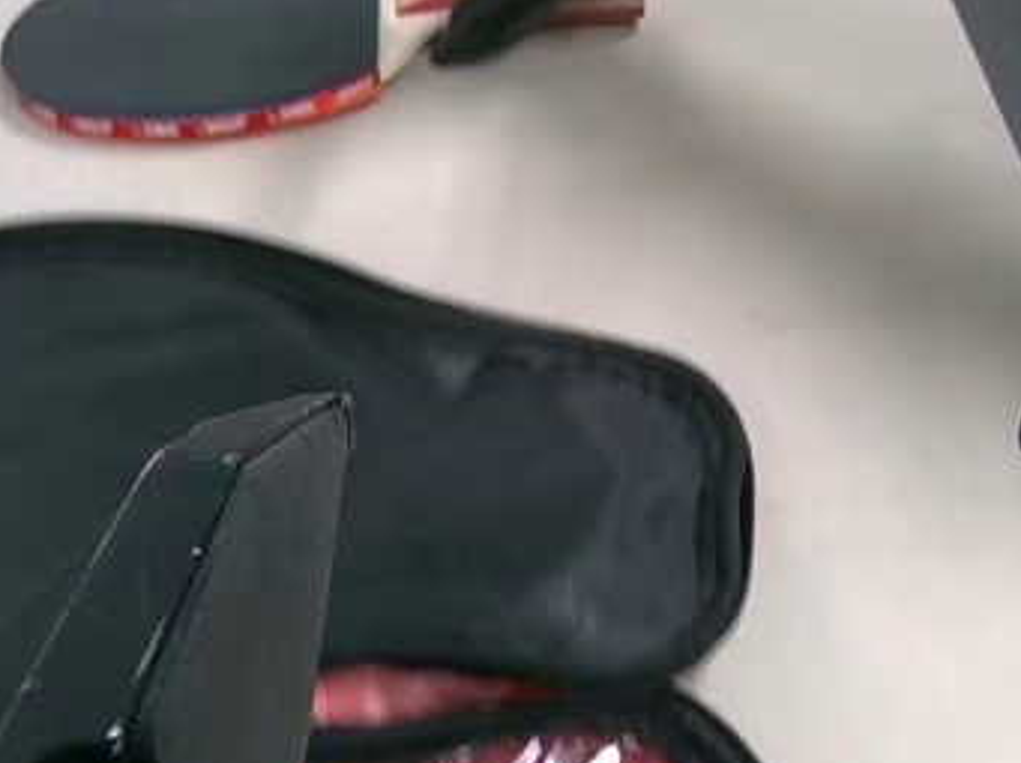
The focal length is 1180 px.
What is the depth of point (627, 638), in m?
0.249
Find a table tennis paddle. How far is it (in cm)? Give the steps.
Position in the image: (253, 31)
Edge pixels: (1, 63), (447, 14)
Apparent size = sqrt((447 - 1)**2 + (63 - 14)**2) = 449 px
Actual size ~ 17.7 cm
Depth = focal length * actual size / apparent size = 1180 * 17.7 / 449 = 46.5 cm
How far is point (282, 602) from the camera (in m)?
0.081
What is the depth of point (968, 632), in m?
0.261
